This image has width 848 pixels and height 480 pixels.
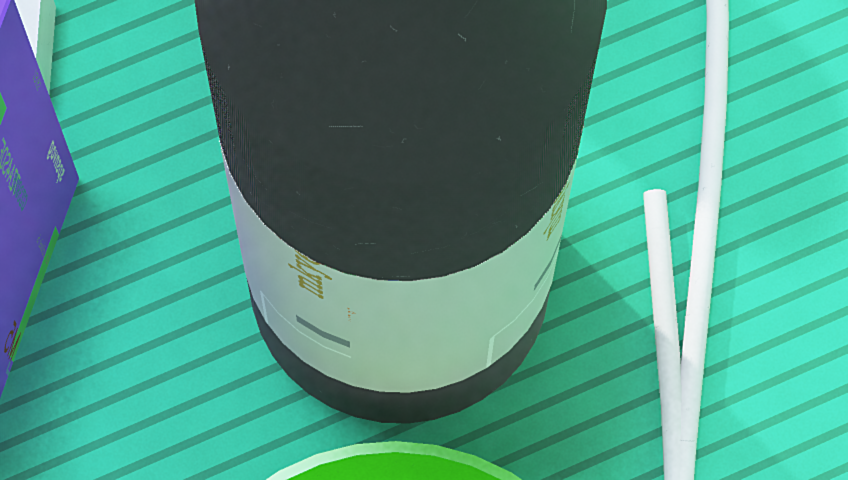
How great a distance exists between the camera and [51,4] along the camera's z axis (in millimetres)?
828

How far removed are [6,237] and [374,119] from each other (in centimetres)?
21.1

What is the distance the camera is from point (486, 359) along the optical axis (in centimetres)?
75.7

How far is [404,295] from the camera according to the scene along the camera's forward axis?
0.67 m

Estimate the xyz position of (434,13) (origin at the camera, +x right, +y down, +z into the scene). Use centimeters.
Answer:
(0.2, -4.5, 54.8)

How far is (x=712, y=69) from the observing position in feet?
2.72

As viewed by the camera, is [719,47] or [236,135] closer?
[236,135]

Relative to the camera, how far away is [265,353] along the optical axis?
0.81m

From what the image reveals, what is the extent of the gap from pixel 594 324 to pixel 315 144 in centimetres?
25.0

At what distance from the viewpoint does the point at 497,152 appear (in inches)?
22.85

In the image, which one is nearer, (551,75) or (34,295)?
(551,75)

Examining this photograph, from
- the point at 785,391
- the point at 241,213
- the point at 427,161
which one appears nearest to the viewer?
the point at 427,161

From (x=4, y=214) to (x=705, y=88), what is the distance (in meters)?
0.22

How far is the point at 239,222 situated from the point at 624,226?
0.16 meters

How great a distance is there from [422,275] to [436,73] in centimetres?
10.1

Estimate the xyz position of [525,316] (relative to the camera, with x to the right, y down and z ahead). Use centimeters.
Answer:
(2.7, 2.1, 74.9)

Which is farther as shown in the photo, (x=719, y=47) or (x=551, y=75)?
(x=719, y=47)

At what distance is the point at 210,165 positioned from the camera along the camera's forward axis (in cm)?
82.5

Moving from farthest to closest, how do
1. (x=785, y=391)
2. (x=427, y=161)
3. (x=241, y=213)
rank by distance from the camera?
1. (x=785, y=391)
2. (x=241, y=213)
3. (x=427, y=161)

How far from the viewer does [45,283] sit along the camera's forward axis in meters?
0.81

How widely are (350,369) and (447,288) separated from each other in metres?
0.09

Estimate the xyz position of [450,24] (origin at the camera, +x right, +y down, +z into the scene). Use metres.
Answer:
(0.005, -0.043, 0.551)

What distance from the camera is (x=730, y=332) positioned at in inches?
31.97
